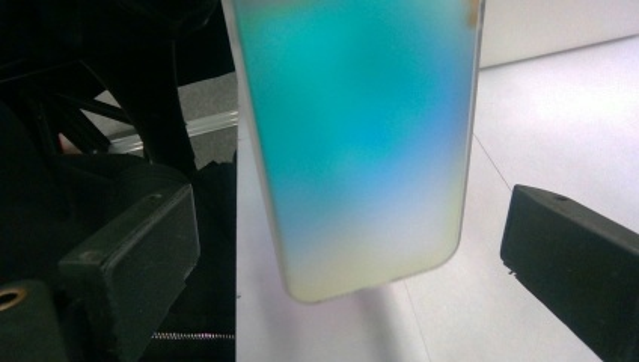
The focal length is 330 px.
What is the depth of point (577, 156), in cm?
23.9
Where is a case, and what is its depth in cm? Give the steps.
Position in the image: (354, 142)
Edge pixels: (256, 150), (469, 150)
Size in the image = 469 − 256 = 213 px
Physical size ≈ 7.4 cm
Distance from the camera = focal length × physical size / size in the image = 330 × 7.4 / 213 = 11.5 cm
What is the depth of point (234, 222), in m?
0.308
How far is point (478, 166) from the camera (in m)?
0.248
